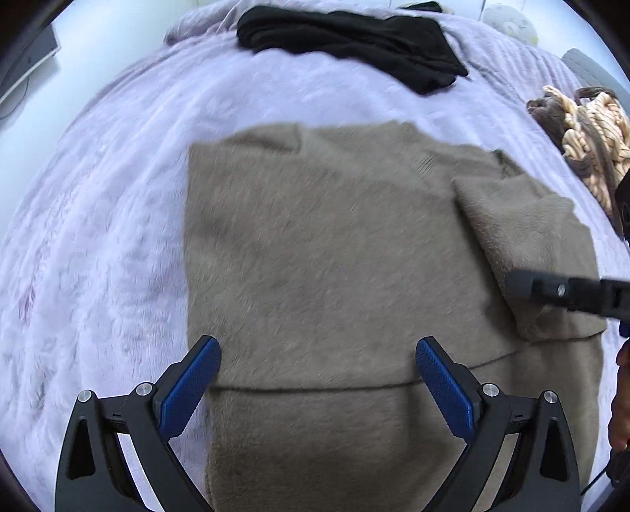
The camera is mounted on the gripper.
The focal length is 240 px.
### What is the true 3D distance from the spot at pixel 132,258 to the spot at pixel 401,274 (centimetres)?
17.5 cm

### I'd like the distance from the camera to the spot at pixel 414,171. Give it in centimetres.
16.3 cm

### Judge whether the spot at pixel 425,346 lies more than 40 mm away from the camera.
yes

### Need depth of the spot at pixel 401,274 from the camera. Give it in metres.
0.131 m

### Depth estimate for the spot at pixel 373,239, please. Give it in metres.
0.137 m

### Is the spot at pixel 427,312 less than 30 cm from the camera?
yes

